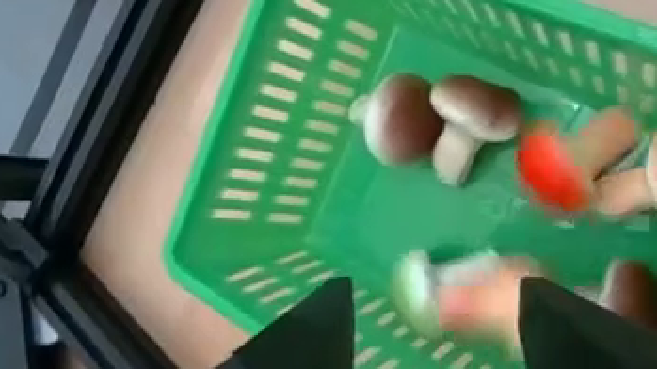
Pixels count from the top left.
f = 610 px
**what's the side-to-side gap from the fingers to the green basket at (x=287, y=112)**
Left: 4.1 centimeters.

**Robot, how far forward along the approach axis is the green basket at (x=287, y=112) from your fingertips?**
9.9 centimeters.

